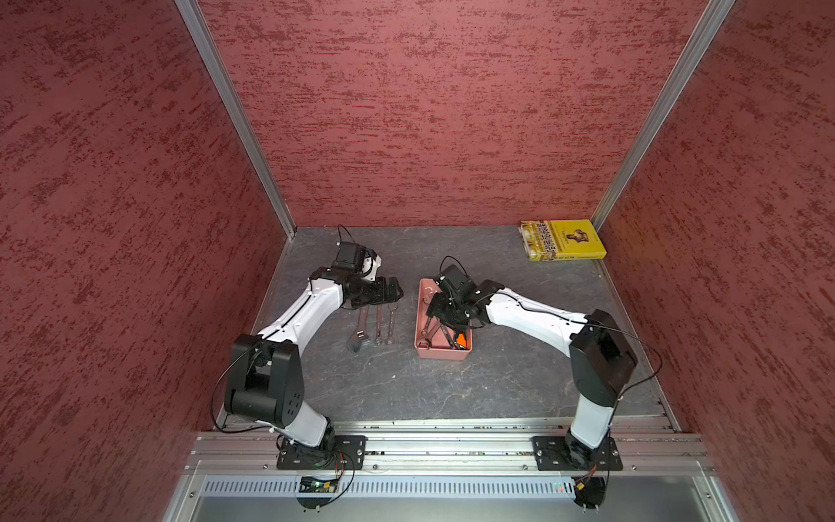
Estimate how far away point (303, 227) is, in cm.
124.9
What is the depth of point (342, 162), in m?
1.044
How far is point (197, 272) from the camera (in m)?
0.767
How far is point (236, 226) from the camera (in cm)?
93.4
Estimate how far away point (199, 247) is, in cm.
77.6
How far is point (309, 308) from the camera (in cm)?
54.2
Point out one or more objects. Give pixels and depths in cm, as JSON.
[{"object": "small open end wrench", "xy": [390, 341], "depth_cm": 94.0}]
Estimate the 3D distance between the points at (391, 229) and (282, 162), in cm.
44.1
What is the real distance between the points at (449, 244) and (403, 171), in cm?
32.2
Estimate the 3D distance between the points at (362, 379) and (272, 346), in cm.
45.2
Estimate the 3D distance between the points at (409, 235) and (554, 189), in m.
0.557
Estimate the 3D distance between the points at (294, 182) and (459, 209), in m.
0.605
